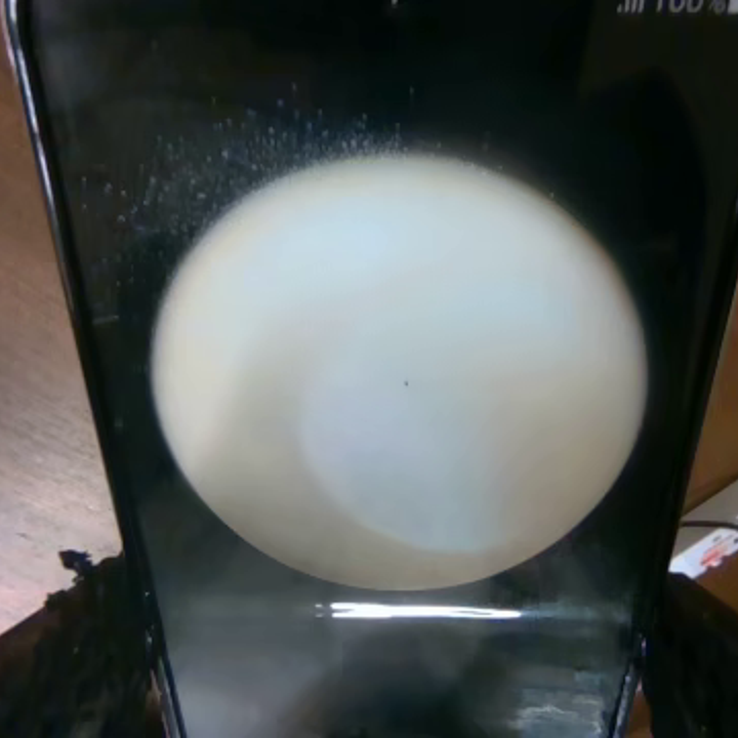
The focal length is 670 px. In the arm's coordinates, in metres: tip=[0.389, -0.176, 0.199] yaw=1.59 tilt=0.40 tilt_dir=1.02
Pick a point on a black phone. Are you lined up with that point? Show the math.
Black phone: at (605, 99)
Spot straight below the gripper: (402, 605)
Gap right in the picture ≈ 0.021 m
Gap up in the picture ≈ 0.067 m
Picture right, in the arm's axes = (cos(yaw), sin(yaw)) = (cos(1.59), sin(1.59)) = (-0.019, 1.000)
Picture up, in the arm's axes = (-sin(yaw), cos(yaw)) = (-1.000, -0.019)
Move = gap right × picture right + gap up × picture up = 0.021 × (-0.019, 1.000) + 0.067 × (-1.000, -0.019) = (-0.067, 0.020) m
Goal = tip + move = (0.389, -0.176) + (-0.067, 0.020) = (0.322, -0.156) m
Distance to move = √((-0.067)² + 0.020²) = 0.070 m
Lined up (within 0.02 m)? 0.070 ≥ 0.02, so no
